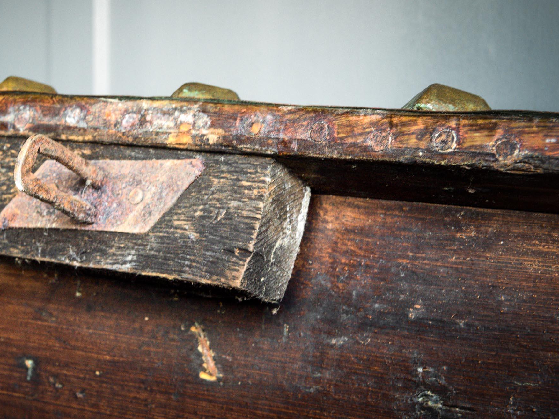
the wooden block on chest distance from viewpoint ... 0.378 m.
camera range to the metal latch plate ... 0.397 m.
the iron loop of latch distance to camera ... 0.375 m.
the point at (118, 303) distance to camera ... 0.455 m.
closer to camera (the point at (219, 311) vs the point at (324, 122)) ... The point at (324, 122).
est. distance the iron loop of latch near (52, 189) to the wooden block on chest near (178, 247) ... 0.070 m.
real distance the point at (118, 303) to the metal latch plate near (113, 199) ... 0.086 m.
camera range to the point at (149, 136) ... 0.394 m.
